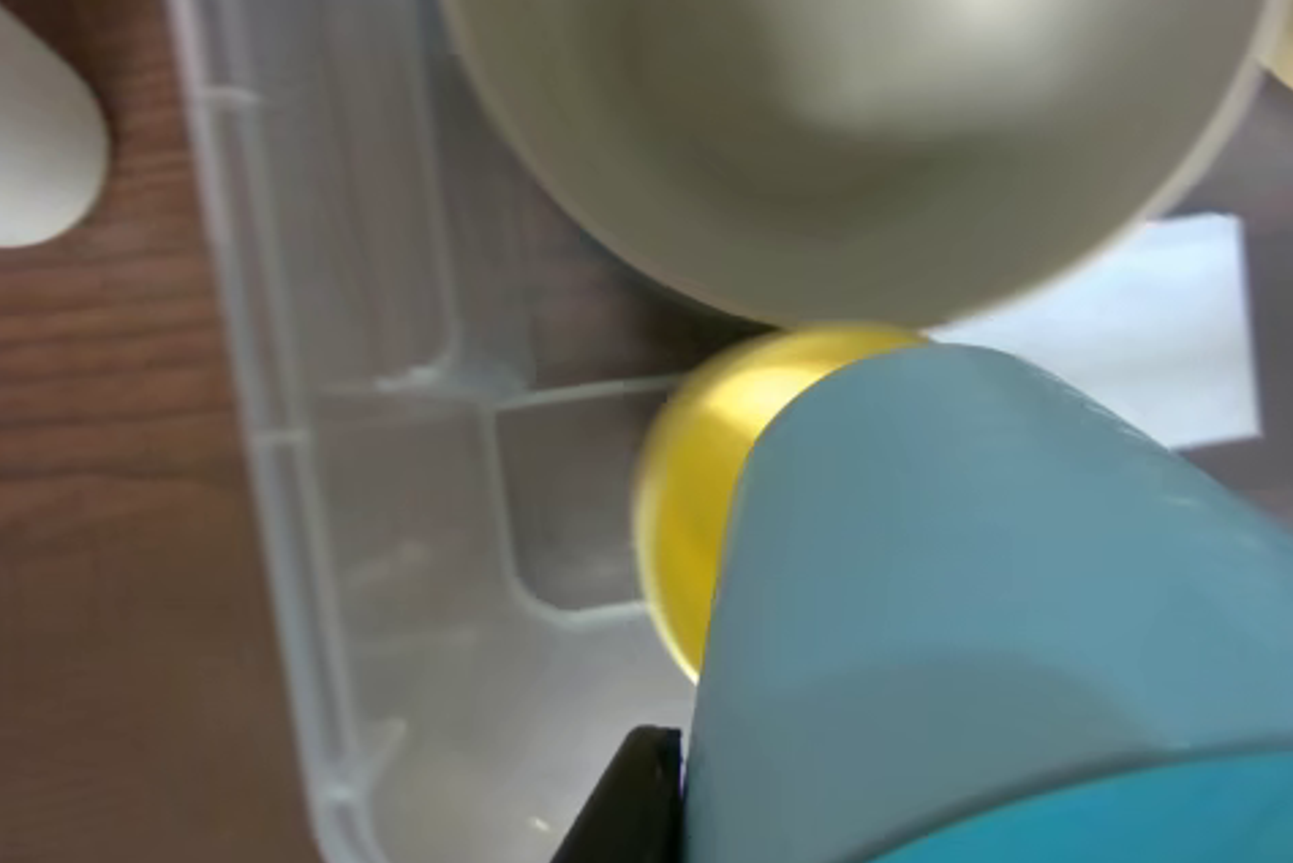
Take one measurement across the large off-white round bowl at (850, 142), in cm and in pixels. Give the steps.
True span ≈ 13.7 cm
Edges: (515, 145), (1220, 145)
Span in pixels = 1220 − 515 = 705 px
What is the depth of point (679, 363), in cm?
26.8
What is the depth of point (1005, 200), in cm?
20.0
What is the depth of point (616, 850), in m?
0.07
